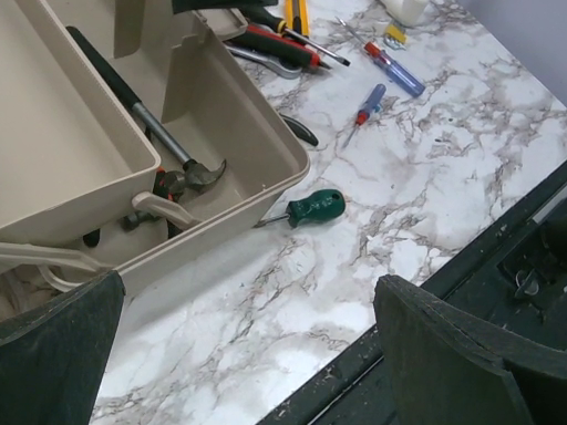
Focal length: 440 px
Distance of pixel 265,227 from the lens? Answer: 44.1 centimetres.
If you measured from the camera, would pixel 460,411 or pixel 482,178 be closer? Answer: Pixel 460,411.
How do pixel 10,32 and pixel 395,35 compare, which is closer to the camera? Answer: Pixel 10,32.
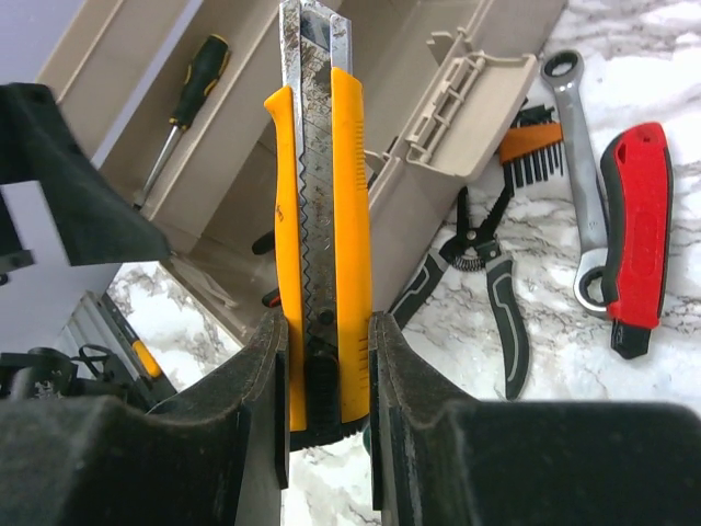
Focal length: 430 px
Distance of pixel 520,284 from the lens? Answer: 31.8 centimetres.
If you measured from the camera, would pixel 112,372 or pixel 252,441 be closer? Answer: Pixel 252,441.
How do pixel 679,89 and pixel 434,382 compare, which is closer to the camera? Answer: Pixel 434,382.
